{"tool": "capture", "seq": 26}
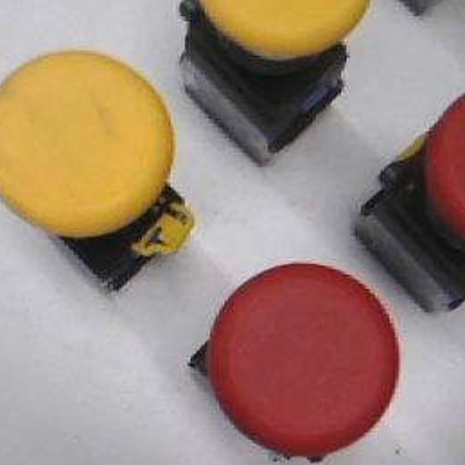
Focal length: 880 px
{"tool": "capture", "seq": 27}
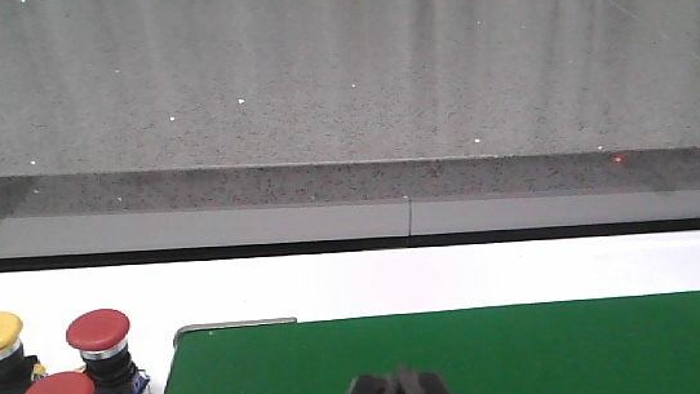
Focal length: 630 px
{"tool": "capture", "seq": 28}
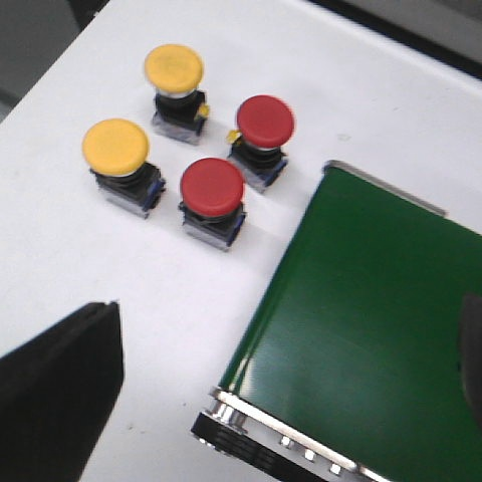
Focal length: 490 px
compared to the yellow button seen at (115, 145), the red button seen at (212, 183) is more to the right in this shot.
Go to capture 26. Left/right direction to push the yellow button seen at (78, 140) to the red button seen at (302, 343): right.
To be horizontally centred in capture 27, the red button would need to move right.
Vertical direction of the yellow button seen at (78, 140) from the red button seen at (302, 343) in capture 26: up
